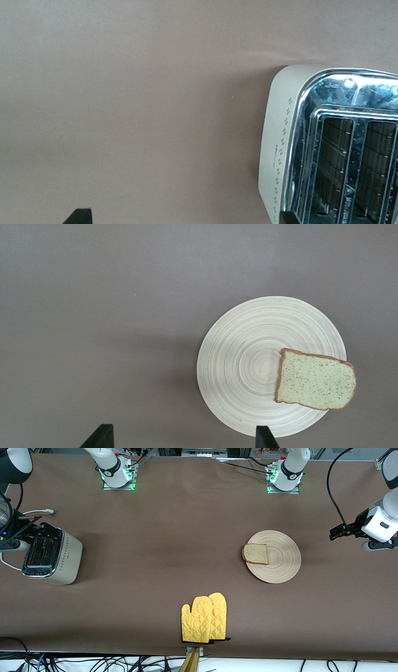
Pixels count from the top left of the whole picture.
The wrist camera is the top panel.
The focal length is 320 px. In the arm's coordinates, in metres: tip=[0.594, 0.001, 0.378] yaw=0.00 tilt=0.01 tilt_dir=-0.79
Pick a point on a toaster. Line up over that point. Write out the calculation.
Toaster: pixel (281, 149)
Spot straight below the gripper: (198, 109)
Gap right in the image ≈ 0.107 m
Gap up in the image ≈ -0.033 m
Image right, in the arm's axes = (cos(yaw), sin(yaw)) = (cos(0.00), sin(0.00)) = (1.000, 0.000)
Image up, in the arm's axes = (-sin(yaw), cos(yaw)) = (0.000, 1.000)
Move = gap right * image right + gap up * image up = 0.107 * (1.000, 0.000) + (-0.033) * (0.000, 1.000) = (0.107, -0.033) m
New position = tip + move = (0.594, 0.001) + (0.107, -0.033) = (0.701, -0.032) m
Length of the move = sqrt(0.107^2 + (-0.033)^2) = 0.112 m
Lined up before the move (within 0.02 m)? 0.112 >= 0.02, so no
